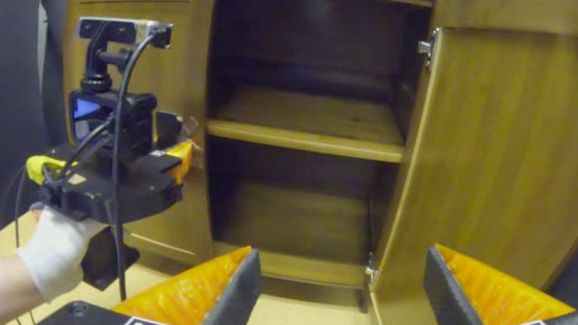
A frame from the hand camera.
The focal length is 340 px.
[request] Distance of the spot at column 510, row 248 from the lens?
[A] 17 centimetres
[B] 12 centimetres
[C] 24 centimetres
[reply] A
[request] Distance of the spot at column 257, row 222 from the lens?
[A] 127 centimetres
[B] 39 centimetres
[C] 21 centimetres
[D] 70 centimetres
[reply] D
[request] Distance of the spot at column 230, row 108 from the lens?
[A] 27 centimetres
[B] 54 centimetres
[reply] B
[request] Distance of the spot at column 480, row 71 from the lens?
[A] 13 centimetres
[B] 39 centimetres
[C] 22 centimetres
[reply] C
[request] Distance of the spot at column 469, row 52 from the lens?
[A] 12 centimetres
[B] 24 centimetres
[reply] B
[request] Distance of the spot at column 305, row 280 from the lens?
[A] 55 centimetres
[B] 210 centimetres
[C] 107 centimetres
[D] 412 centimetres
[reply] A
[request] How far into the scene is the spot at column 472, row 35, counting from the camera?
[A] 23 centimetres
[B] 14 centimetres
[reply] A
